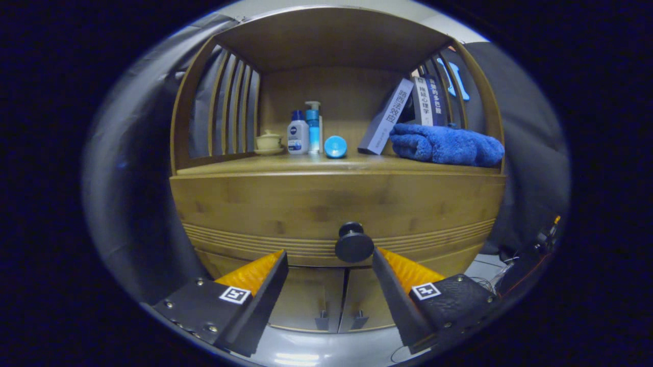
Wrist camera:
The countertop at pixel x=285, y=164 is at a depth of 176 millimeters.
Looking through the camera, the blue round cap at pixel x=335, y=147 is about 218 millimeters away.
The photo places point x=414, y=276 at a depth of 87 millimeters.
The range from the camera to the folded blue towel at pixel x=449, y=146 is 163 millimeters.
